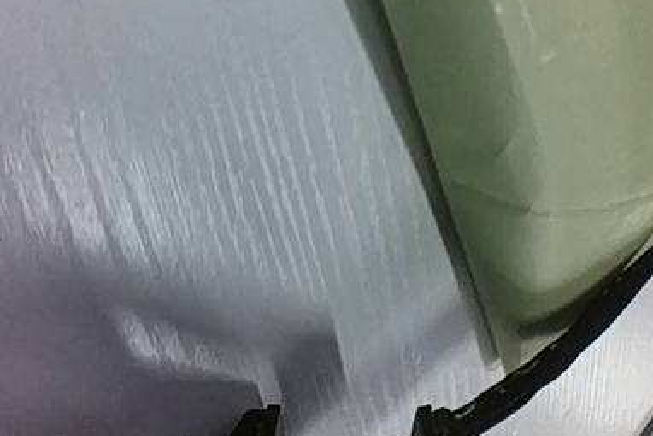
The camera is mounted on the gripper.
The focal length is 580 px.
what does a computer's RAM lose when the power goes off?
its stored data
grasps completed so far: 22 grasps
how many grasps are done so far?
22 grasps
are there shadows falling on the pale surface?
yes
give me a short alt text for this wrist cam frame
Pale green item and black cord on a light textured surface
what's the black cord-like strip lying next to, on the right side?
the pale green item
If the end effector travels 0.03 metres straight along where it's pointed, does it stop short of the point seen at x=626, y=282? Answer yes or no.
Yes.
Operator check: the point seen at x=626, y=282 left or right of TCP?
My answer: right.
